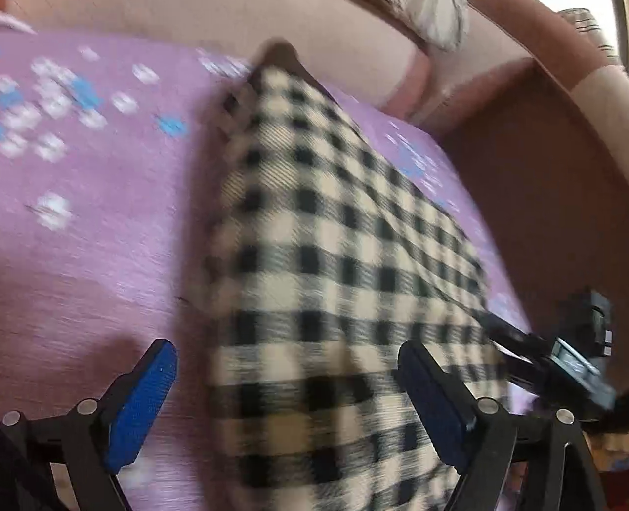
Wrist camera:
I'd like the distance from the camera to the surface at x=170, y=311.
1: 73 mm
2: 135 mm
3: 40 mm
2

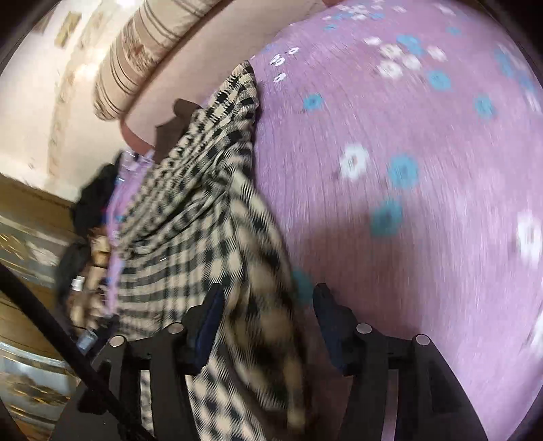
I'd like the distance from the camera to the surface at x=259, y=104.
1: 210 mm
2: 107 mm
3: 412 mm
1

